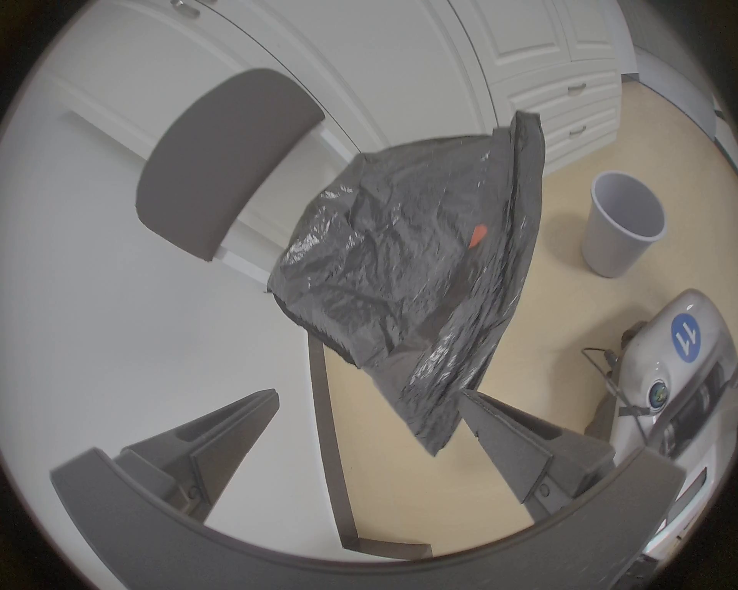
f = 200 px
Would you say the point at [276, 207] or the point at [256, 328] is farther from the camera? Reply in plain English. The point at [256, 328] is more distant.
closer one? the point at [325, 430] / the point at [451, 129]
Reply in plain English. It looks like the point at [451, 129] is nearer.
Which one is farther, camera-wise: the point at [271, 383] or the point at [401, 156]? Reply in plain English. The point at [271, 383] is farther.
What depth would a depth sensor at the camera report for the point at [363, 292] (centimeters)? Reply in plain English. The camera is 25.0 centimetres from the point at [363, 292].
